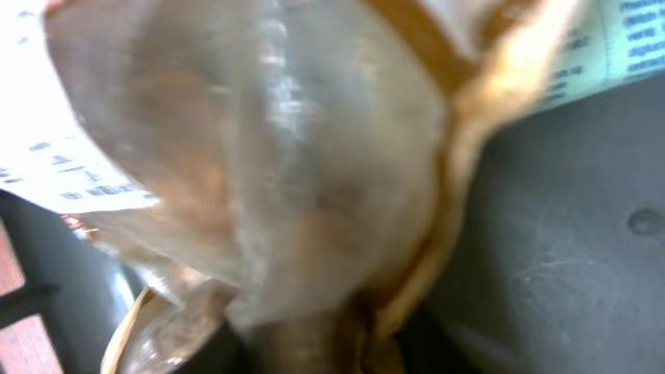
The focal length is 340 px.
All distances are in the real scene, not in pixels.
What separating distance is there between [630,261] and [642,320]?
0.64 inches

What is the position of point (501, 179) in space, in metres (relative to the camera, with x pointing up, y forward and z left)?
(0.002, 0.086, -0.043)

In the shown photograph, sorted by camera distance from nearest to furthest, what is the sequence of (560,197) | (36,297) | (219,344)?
(219,344)
(560,197)
(36,297)

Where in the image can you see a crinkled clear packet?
(260, 178)

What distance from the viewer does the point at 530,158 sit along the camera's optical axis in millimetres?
83

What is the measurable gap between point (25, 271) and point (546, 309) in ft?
0.54

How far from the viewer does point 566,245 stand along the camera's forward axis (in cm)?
8.5

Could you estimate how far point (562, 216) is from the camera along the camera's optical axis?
3.32 inches

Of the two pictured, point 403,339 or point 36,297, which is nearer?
point 403,339

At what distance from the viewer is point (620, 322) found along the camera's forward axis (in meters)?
0.09

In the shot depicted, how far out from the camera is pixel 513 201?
0.284 feet

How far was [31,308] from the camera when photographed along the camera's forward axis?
4.48 inches

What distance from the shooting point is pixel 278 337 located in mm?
71

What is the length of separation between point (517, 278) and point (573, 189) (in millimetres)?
27

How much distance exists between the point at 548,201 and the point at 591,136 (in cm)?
1.8

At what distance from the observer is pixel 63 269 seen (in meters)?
0.12

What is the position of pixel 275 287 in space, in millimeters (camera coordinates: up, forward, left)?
(-22, 75, 13)

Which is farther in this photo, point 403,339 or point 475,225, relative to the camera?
point 475,225
